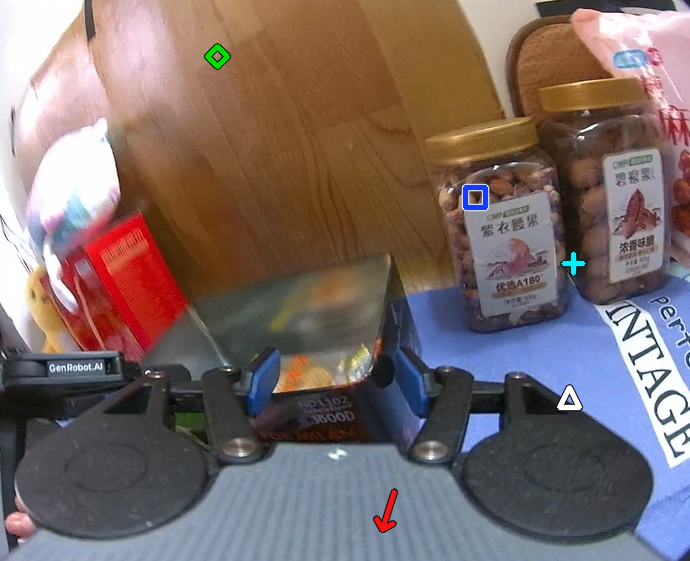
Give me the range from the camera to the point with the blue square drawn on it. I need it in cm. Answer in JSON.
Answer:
{"answer_cm": 19.6}
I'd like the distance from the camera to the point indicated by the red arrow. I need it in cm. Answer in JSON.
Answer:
{"answer_cm": 3.8}
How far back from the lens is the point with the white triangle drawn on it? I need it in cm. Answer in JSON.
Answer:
{"answer_cm": 15.1}
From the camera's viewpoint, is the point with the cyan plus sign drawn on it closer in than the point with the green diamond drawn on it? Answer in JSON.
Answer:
{"answer": true}
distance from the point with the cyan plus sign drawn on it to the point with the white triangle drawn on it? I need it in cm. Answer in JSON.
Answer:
{"answer_cm": 11.6}
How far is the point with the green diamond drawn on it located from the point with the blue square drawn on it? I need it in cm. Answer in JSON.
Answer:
{"answer_cm": 29.3}
